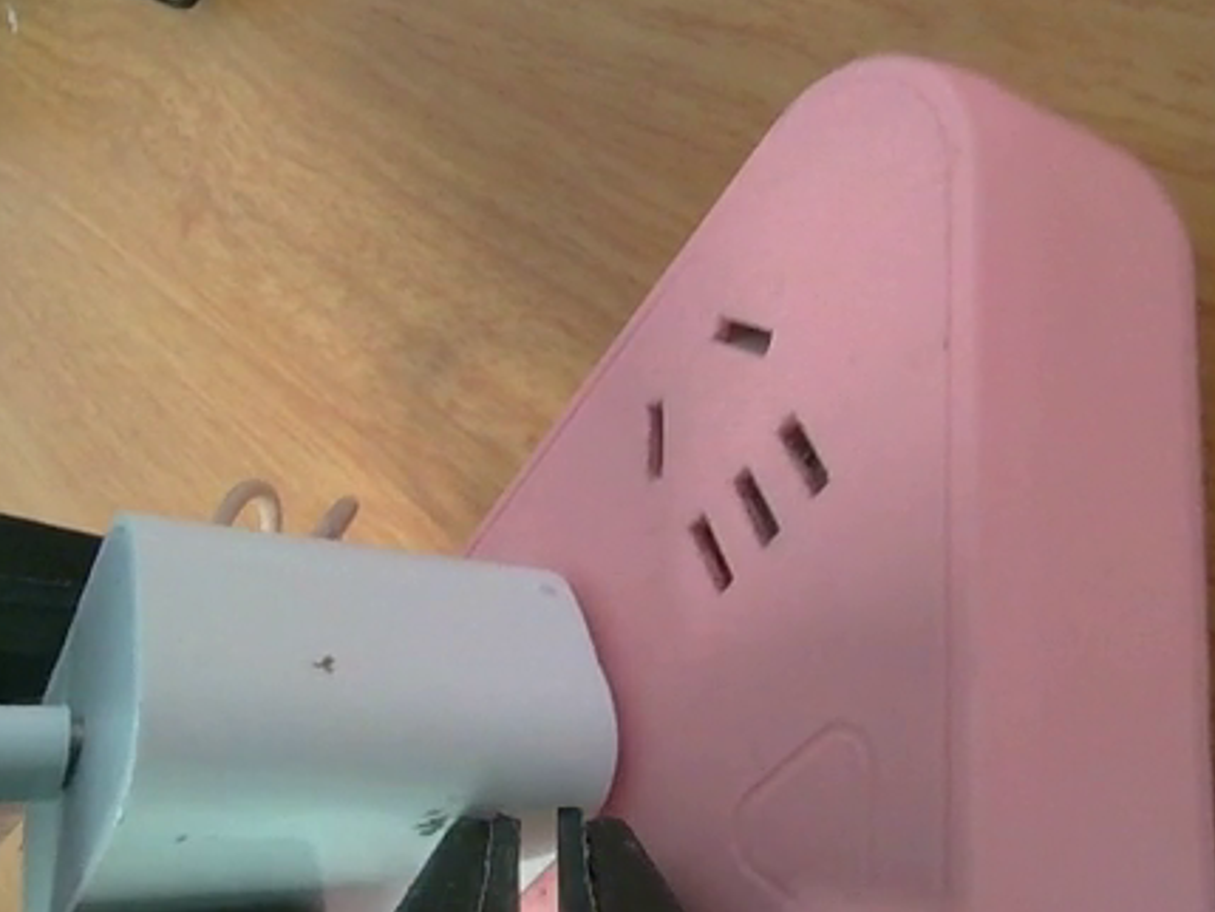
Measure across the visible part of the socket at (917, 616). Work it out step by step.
Physical size ≈ 5.0 cm
Edge pixels: (594, 631), (1202, 604)
Apparent size = √((1202 - 594)² + (631 - 604)²) = 609 px
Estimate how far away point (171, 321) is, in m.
0.248
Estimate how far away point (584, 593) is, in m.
0.110
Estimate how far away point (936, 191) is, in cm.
8.2
